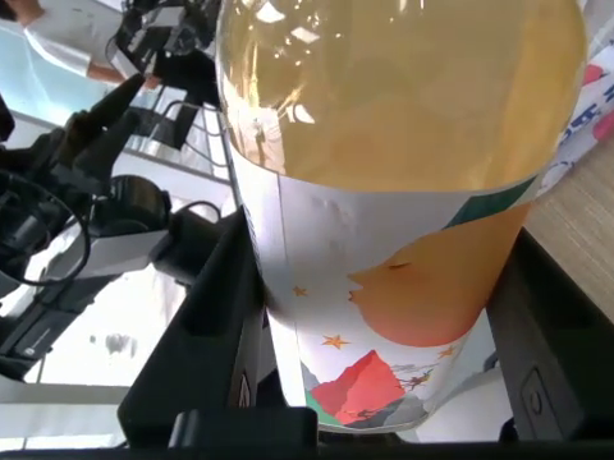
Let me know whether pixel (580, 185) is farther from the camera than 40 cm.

No

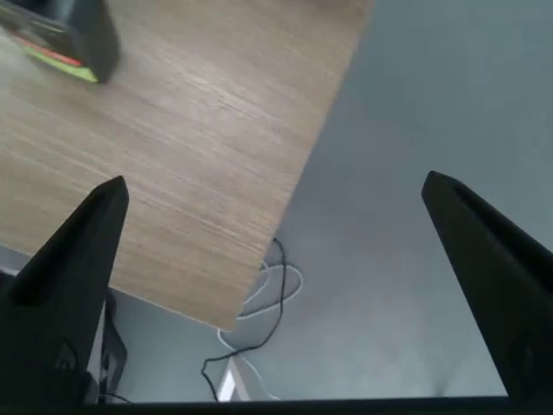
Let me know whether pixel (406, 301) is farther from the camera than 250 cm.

No

